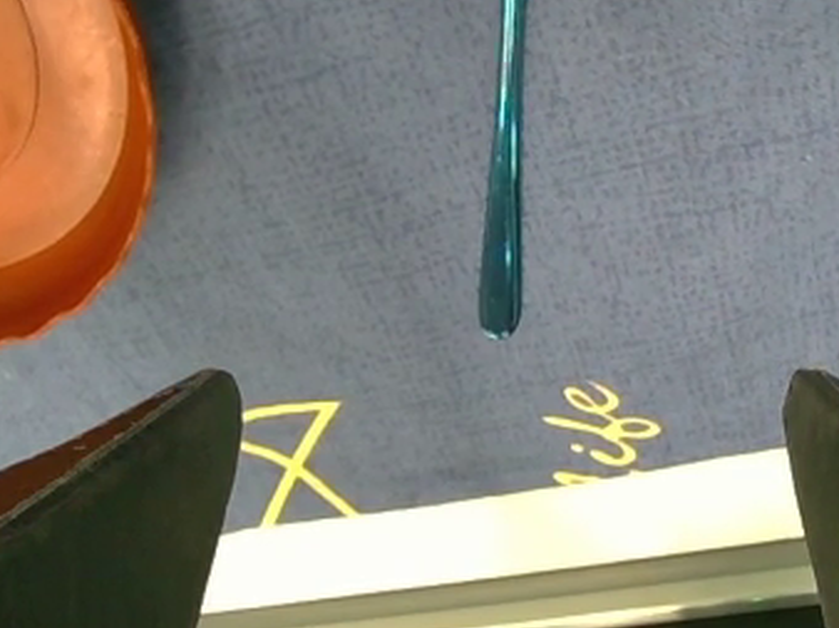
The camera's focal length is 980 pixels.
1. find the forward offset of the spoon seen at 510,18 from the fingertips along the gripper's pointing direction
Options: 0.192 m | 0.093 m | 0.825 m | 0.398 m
0.093 m
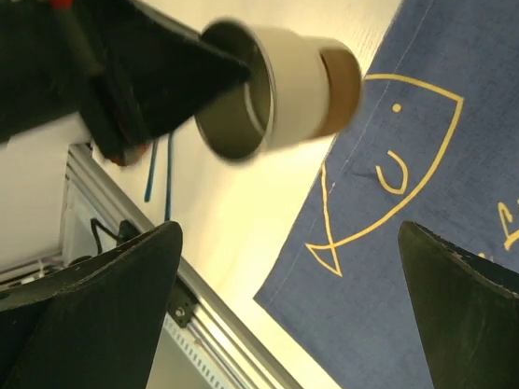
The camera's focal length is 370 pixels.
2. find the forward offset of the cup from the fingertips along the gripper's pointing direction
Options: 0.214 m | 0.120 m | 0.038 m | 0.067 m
0.067 m
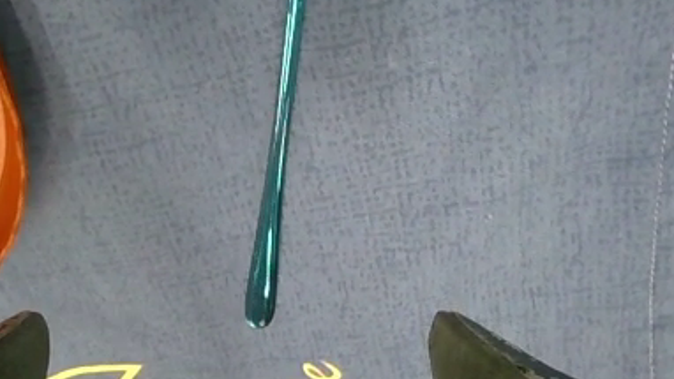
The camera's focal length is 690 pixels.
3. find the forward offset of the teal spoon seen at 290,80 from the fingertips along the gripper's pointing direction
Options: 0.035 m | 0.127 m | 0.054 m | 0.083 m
0.083 m
